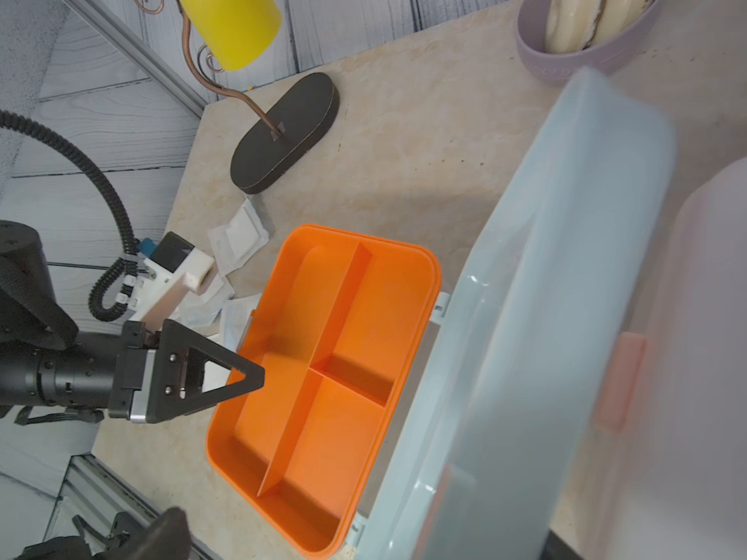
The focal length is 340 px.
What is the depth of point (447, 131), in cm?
40.2
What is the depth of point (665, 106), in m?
0.292
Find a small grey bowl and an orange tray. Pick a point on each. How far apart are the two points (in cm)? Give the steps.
Small grey bowl: pixel (552, 68), depth: about 30.7 cm
Orange tray: pixel (294, 441), depth: about 29.5 cm
Gap in the image plane: about 38.9 cm
Depth gap = 30.7 - 29.5 = 1.2 cm
Total distance = sqrt(gap in the image plane^2 + depth gap^2) = sqrt(38.9^2 + 1.2^2) = 38.9 cm
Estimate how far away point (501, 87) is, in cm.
37.8
